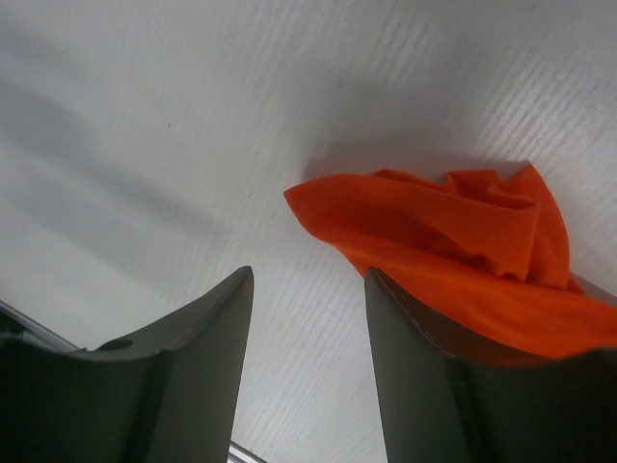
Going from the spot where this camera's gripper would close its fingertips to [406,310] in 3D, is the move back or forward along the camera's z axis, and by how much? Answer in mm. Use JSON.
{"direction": "back", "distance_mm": 49}

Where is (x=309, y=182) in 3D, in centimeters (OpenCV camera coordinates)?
(0.0, -2.3, 16.2)

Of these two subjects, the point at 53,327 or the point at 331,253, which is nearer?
the point at 331,253

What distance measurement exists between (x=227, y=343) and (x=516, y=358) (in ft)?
0.231

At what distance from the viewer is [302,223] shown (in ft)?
0.544

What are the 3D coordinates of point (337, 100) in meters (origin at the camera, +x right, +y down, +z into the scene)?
(0.012, -0.056, 0.156)

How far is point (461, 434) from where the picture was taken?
61 millimetres

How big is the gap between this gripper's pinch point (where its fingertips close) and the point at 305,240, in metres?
0.046

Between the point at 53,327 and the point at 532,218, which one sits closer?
the point at 532,218

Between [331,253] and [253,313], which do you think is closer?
[331,253]

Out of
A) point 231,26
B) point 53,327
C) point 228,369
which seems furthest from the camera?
point 53,327

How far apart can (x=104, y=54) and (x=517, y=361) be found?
207 millimetres

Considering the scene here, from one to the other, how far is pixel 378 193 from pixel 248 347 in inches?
5.67

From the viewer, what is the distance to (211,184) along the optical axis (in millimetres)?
194

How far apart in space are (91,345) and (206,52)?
25.4cm

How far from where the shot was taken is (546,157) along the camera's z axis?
0.468ft

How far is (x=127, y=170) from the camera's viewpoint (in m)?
0.206

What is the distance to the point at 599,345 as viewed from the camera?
151 millimetres

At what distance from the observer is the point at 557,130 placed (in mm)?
138

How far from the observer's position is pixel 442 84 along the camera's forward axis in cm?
14.2

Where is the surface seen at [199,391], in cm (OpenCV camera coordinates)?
(-2.4, 3.3, 8.0)

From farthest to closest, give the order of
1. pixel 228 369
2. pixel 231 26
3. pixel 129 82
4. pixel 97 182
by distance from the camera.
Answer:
pixel 97 182, pixel 129 82, pixel 231 26, pixel 228 369

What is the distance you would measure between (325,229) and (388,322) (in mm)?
66

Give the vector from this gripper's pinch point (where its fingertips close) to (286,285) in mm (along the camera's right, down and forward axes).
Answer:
(-11, 10, 60)

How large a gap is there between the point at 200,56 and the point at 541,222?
0.156m

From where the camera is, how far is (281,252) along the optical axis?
20.0 centimetres

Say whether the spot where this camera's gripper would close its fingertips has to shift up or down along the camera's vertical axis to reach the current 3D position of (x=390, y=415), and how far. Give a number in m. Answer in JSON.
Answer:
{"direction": "down", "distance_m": 0.032}
